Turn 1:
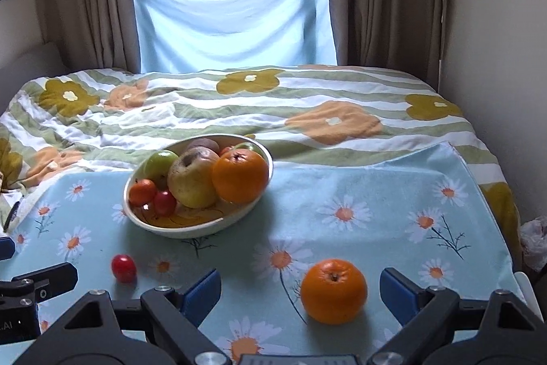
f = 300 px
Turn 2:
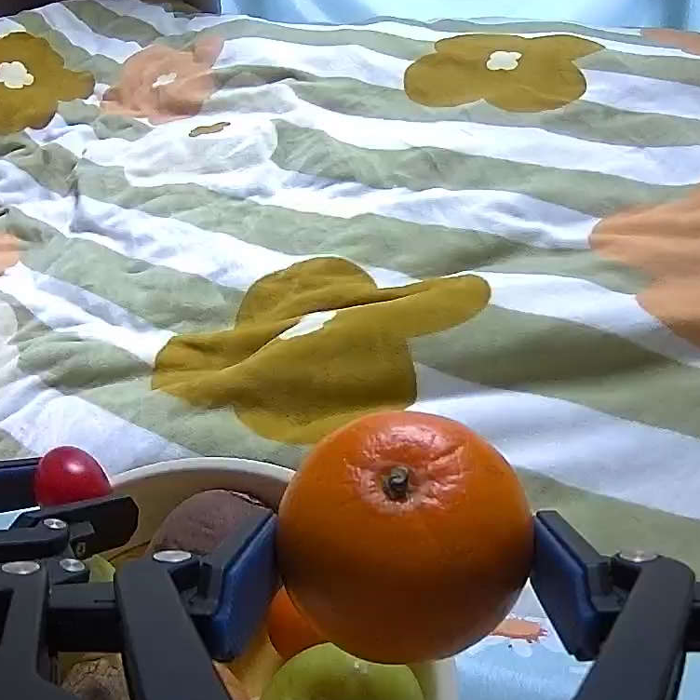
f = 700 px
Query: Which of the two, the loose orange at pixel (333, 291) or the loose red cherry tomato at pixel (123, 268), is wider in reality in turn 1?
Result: the loose orange
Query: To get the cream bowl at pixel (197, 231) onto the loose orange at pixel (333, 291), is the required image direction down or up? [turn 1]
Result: down
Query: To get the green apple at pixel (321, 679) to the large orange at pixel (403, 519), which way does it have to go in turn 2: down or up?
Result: up
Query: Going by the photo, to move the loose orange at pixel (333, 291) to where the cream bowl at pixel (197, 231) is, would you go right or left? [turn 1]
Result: left
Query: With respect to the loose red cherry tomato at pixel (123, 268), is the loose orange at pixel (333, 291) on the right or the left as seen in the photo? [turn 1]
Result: right
